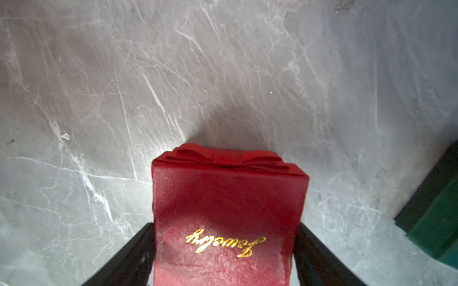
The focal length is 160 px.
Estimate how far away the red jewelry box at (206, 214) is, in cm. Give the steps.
Physical size ~ 7.8 cm
Opposite edges: (154, 214), (300, 214)
Apparent size = 300 - 154 = 146 px
Distance = focal length * physical size / apparent size = 160 * 7.8 / 146 = 8.5 cm
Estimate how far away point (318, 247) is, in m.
0.07
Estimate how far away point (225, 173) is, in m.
0.08
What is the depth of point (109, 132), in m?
0.14
